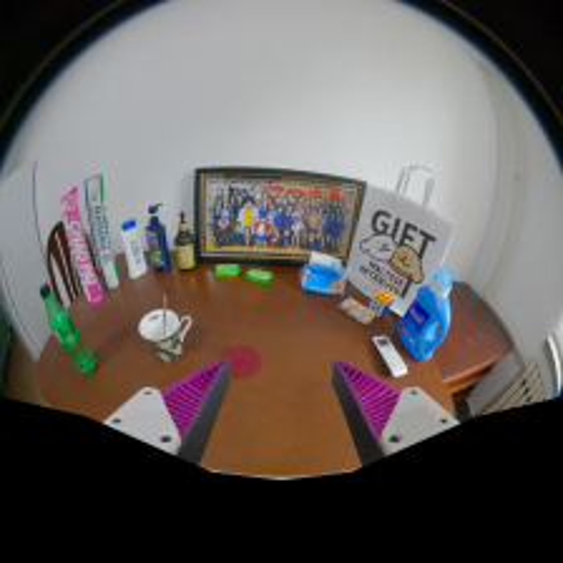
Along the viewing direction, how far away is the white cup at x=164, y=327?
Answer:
Roughly 17.4 inches.
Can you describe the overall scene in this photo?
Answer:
A two-jawed gripper reaches over a brown wooden table set against a plain pale wall. Various household items are spread around the table, including bottles, a mug, a remote control and a paper bag. A framed group photo stands at the back.
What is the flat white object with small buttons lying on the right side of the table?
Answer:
It is a remote control.
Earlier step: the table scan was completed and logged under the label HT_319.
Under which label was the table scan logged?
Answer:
The table scan was logged under the label HT_319.
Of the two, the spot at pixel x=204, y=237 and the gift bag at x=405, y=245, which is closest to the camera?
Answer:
The gift bag at x=405, y=245, I think.
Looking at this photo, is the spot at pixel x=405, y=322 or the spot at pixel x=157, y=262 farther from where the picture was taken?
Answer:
The spot at pixel x=157, y=262, I'd say.
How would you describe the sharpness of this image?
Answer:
Somewhat soft and low resolution.
